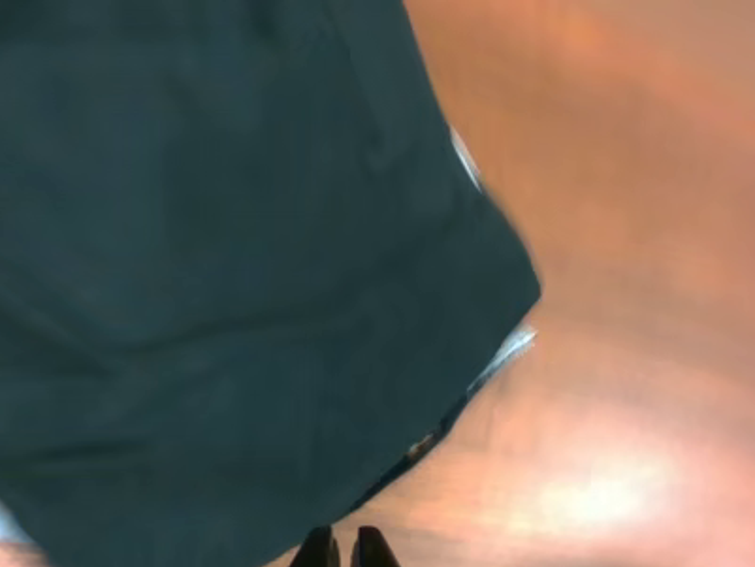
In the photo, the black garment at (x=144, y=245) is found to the left of the gripper.
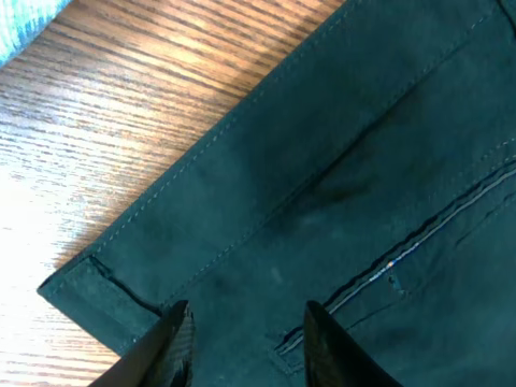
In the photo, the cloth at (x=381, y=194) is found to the right of the gripper.
